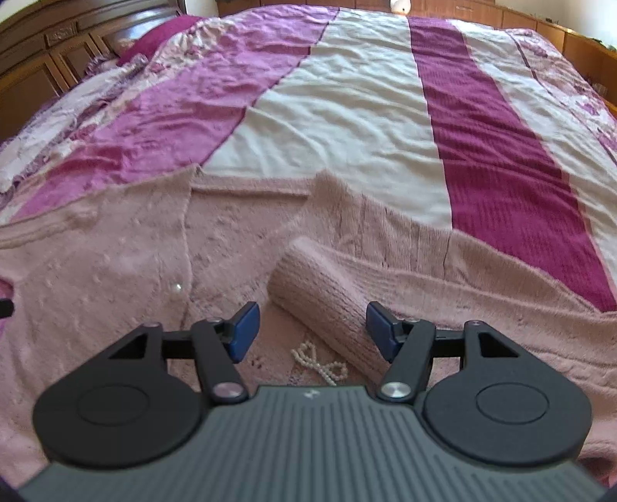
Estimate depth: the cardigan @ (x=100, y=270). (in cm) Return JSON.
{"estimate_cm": 22.1}
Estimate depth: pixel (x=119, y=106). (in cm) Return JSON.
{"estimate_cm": 58.4}
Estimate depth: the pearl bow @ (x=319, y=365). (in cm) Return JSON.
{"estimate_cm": 15.5}
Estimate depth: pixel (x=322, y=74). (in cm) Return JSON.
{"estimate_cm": 52.9}
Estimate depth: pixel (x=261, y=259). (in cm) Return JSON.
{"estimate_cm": 21.6}
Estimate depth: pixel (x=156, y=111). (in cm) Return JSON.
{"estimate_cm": 51.7}
